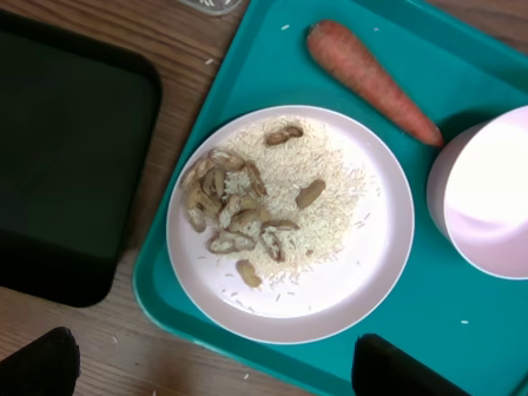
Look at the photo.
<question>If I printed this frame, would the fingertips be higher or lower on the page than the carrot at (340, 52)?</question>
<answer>lower</answer>
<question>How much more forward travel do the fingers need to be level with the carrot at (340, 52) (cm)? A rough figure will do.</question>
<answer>21 cm</answer>
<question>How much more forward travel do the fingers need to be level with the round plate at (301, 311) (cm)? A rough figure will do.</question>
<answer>18 cm</answer>
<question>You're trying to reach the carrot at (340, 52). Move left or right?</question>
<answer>right</answer>
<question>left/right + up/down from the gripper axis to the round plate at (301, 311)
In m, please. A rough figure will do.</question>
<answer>right: 0.07 m and down: 0.14 m</answer>
